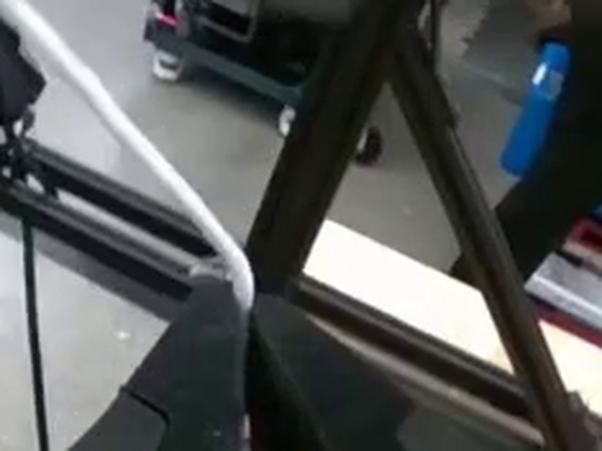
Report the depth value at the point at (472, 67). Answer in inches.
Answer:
approx. 99.2in
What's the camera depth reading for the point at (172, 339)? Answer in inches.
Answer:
approx. 3.5in
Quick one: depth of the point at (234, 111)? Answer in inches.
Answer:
approx. 96.5in
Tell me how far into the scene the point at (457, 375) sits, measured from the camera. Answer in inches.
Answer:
approx. 23.2in
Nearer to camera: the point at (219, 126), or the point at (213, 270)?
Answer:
the point at (213, 270)
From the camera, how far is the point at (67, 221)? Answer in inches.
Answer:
approx. 22.9in
